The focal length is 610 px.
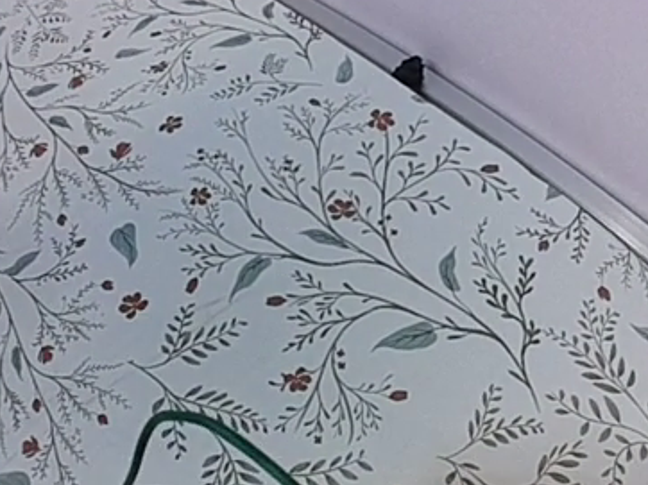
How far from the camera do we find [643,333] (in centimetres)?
28.7

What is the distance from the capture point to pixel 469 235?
334mm

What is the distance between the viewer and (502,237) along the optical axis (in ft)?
1.085

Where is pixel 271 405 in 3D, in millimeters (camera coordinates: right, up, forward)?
(-26, -80, 293)

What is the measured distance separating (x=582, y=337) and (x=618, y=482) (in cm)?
7.7

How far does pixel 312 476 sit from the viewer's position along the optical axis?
27.1cm

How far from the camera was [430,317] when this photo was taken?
30.9 centimetres

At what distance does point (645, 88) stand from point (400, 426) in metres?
0.215

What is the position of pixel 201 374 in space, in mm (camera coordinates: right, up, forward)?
(-64, -68, 307)

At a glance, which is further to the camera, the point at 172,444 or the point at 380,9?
the point at 380,9

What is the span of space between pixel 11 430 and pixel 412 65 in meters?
0.355

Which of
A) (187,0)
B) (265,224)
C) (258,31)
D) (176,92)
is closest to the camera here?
(265,224)

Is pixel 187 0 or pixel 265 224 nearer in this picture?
pixel 265 224

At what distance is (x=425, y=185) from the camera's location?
0.358m

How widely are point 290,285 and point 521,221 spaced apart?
0.444ft

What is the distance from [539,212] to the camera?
1.108ft

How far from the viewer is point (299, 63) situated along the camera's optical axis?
0.435 metres
